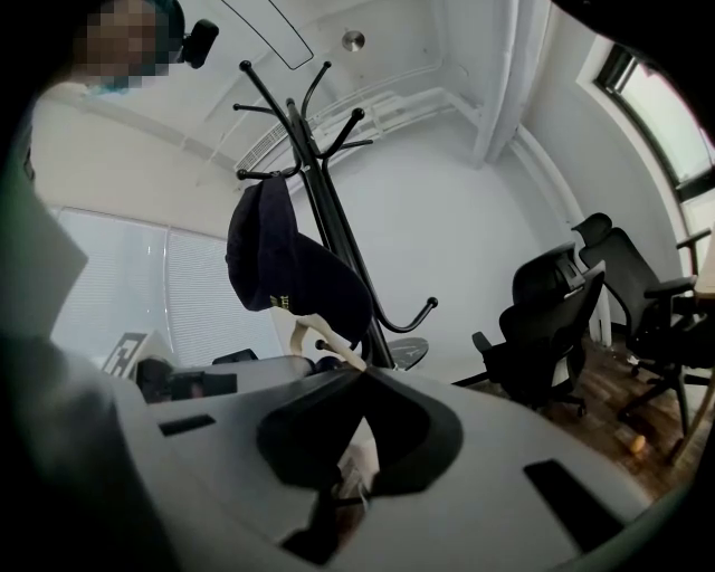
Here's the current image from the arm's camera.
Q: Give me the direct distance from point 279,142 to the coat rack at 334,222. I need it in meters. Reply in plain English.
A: Around 1.85 metres.
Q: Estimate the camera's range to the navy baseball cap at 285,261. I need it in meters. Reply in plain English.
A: It's about 0.17 metres away.
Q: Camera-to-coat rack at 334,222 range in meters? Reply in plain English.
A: 0.25 metres or so.
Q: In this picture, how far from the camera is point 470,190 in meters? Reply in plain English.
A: Estimated at 1.37 metres.
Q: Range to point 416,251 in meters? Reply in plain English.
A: Around 1.56 metres.
